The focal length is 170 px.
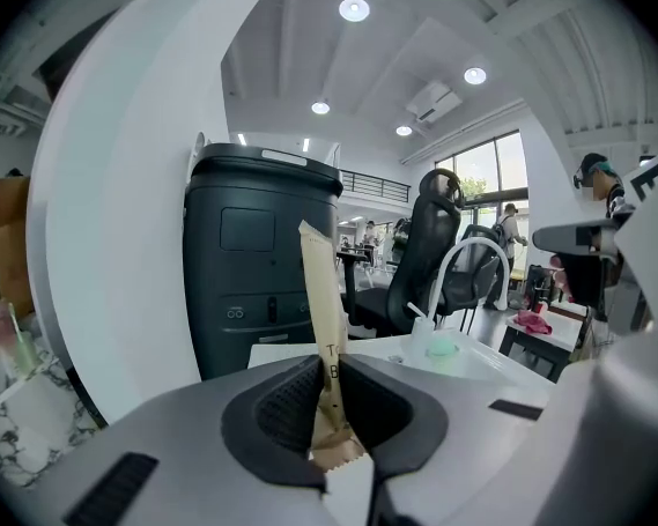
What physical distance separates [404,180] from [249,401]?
7804mm

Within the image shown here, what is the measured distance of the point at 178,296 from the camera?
334 mm

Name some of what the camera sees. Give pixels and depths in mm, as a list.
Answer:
- tan paper packet (323,312): 105 mm

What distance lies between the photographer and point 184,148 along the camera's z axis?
29.4 centimetres

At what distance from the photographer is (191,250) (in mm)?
420

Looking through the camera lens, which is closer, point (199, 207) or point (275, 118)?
point (199, 207)

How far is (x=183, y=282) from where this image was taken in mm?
356

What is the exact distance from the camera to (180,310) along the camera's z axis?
33.9cm

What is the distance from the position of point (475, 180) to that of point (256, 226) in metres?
6.532

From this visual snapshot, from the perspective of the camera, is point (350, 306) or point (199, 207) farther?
point (350, 306)

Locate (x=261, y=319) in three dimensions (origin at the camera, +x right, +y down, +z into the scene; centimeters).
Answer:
(-21.4, 18.0, 51.9)

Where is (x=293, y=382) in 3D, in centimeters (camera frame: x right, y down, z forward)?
(-1.8, 5.9, 7.4)

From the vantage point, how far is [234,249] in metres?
0.461

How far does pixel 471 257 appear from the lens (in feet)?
3.353

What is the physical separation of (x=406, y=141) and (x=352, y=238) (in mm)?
4418

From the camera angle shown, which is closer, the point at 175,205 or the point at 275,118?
the point at 175,205

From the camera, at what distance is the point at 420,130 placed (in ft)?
15.532

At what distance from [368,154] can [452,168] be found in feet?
9.935
